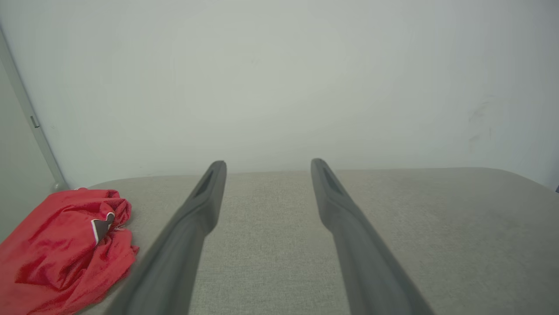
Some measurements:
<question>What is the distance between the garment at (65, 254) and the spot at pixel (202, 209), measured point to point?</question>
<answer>The distance from the garment at (65, 254) to the spot at pixel (202, 209) is 297 millimetres.</answer>
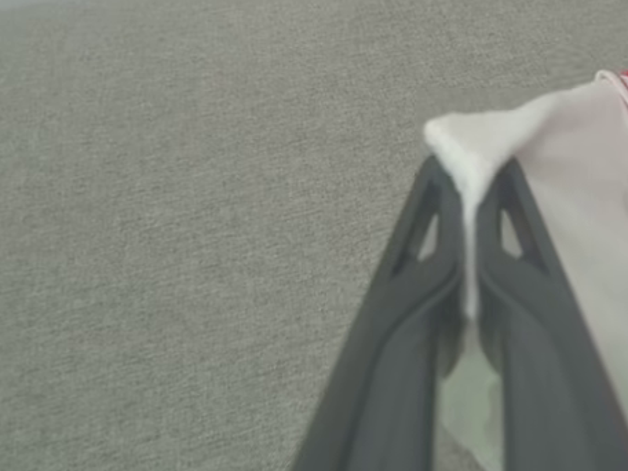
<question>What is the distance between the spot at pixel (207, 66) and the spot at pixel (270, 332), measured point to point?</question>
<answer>The distance from the spot at pixel (207, 66) to the spot at pixel (270, 332) is 162 millimetres.</answer>
